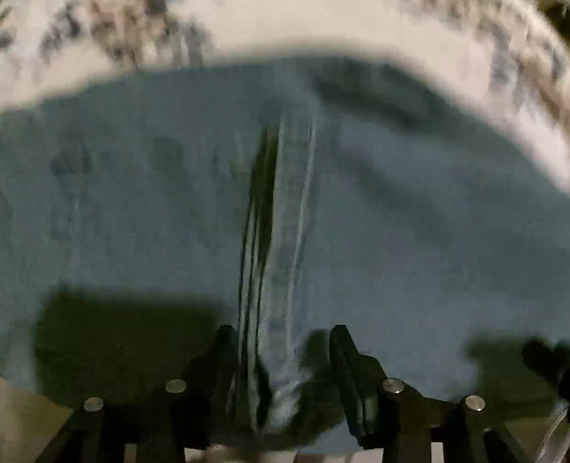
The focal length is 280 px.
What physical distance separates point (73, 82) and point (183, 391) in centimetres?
21.0

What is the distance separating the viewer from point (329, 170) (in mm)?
130

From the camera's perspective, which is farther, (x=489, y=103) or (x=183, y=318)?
(x=489, y=103)

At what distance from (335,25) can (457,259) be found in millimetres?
174

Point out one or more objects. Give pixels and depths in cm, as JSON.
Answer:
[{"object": "jeans", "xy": [417, 245], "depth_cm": 12.5}]

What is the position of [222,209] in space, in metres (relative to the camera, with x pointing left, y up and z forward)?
(0.028, 0.010, 0.124)

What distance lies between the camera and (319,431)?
0.347 feet

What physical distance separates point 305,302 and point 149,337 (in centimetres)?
7.1

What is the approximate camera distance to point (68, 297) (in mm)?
110

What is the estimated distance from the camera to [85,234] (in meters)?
0.118

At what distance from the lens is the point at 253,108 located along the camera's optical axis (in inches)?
5.35

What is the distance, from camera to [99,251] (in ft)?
0.382

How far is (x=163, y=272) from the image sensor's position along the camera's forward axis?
117mm

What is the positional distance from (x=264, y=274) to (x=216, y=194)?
0.042 meters

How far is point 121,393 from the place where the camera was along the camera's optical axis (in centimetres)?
10.0

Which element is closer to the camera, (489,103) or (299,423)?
(299,423)

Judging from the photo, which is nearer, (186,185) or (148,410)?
(148,410)

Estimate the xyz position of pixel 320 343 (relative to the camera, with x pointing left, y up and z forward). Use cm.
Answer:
(-1.5, -4.8, 11.4)
